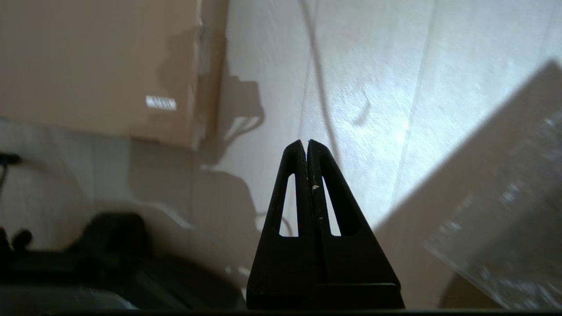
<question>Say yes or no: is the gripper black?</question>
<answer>Yes, it's black.</answer>
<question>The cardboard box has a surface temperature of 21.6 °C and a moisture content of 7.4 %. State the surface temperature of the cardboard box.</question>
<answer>The cardboard box's surface temperature is 21.6 °C.</answer>
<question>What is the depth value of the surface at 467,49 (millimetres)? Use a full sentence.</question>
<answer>The photo places the surface at 467,49 at a depth of 508 mm.</answer>
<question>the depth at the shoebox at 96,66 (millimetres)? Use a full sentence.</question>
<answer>From where the picture was taken, the shoebox at 96,66 is about 386 mm away.</answer>
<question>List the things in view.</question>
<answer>Black gripper, cardboard box, clear plastic, pale floor, dark objects at lower left</answer>
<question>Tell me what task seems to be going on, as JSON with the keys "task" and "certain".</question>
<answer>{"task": "unclear; the gripper is held over the floor with nothing between its fingers", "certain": false}</answer>
